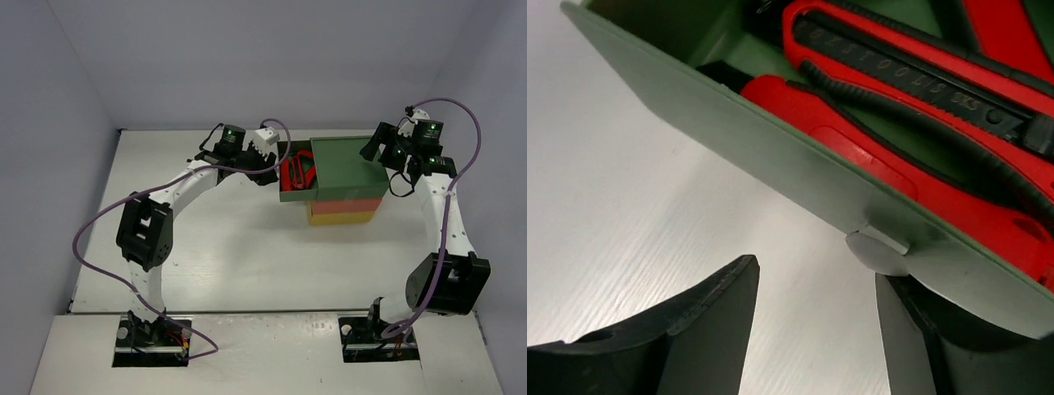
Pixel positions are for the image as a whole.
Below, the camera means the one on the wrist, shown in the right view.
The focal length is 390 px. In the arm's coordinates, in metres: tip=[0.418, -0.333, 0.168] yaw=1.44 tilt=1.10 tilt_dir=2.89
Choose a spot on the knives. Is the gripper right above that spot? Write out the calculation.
Knives: pixel (957, 84)
Where the gripper would land: (783, 281)
Gap right in the picture ≈ 0.038 m
Gap up in the picture ≈ 0.055 m
Picture right, in the arm's axes = (cos(yaw), sin(yaw)) = (cos(1.44), sin(1.44)) = (0.130, 0.991)
Picture up, in the arm's axes = (-sin(yaw), cos(yaw)) = (-0.991, 0.130)
Move = gap right × picture right + gap up × picture up = 0.038 × (0.130, 0.991) + 0.055 × (-0.991, 0.130) = (-0.050, 0.045) m
New position = tip + move = (0.418, -0.333) + (-0.050, 0.045) = (0.368, -0.288) m
Distance to move = √((-0.050)² + 0.045²) = 0.067 m
Lined up (within 0.02 m)? 0.067 ≥ 0.02, so no
